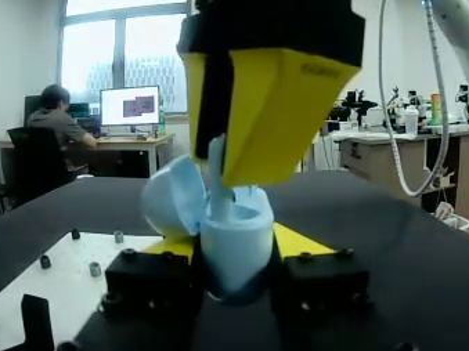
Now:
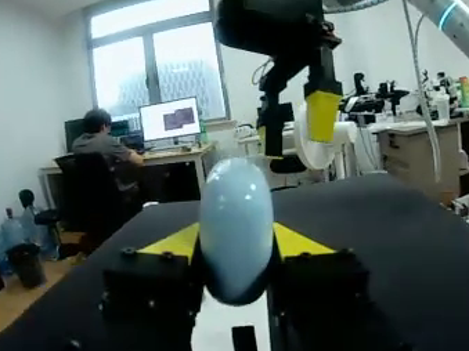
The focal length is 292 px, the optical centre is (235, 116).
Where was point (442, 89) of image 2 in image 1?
[411, 106]
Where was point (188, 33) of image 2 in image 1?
[161, 23]
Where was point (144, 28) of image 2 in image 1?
[119, 12]
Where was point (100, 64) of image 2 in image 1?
[69, 42]
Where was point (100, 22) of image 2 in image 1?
[76, 0]
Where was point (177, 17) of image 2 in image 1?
[153, 5]
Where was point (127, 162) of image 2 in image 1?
[80, 143]
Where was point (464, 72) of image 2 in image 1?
[436, 89]
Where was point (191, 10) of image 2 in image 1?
out of view
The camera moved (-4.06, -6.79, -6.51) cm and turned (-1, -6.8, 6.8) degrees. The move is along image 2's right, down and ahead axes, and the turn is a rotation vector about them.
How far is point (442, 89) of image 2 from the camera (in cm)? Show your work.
Match in image 1: (411, 106)
Lens distortion: too large to triangulate
Depth ≈ 192.2 cm
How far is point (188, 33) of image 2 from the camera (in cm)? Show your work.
Match in image 1: (161, 23)
Lens distortion: too large to triangulate
Depth ≈ 304.8 cm
